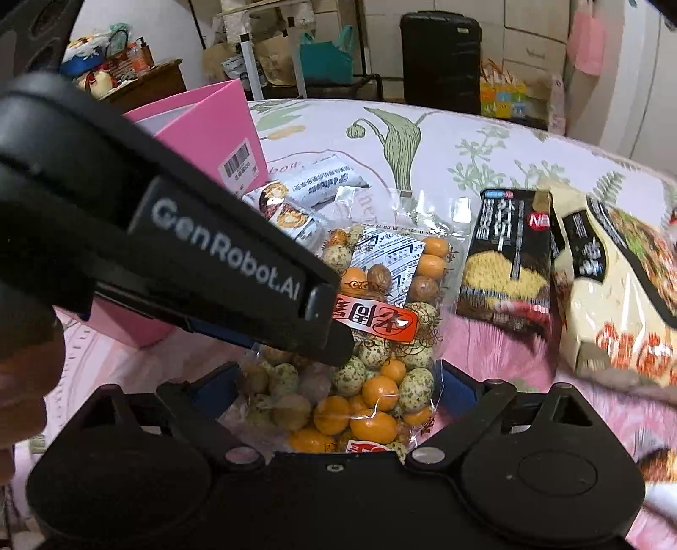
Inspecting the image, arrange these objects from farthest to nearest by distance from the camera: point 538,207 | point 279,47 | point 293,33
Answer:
point 279,47
point 293,33
point 538,207

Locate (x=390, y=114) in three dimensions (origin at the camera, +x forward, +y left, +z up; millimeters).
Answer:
(367, -75, 239)

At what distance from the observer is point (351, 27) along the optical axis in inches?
43.75

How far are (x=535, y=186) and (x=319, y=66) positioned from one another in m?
1.375

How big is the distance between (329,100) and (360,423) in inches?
19.25

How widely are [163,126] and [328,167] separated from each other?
194 mm

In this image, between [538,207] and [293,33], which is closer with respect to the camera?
[538,207]

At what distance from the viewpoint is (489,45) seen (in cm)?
105.7

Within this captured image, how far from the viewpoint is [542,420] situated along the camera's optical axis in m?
0.061

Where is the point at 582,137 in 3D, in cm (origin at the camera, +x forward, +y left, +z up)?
(91.2, -107.1, 67.3)

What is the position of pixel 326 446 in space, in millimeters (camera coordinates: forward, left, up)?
(114, 3, -60)

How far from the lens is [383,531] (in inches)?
1.55

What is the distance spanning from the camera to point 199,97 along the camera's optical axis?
23.6cm

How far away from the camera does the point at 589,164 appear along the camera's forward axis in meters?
0.258

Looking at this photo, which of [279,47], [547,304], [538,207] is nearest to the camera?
[547,304]

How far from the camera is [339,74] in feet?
4.145

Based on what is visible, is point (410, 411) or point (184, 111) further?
point (184, 111)

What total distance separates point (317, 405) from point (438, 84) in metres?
1.552

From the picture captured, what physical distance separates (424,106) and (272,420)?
159.3cm

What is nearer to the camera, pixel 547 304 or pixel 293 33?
pixel 547 304

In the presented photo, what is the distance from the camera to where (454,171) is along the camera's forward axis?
0.262 m

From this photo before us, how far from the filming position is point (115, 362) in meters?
0.192

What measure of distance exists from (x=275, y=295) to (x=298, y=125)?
390 millimetres
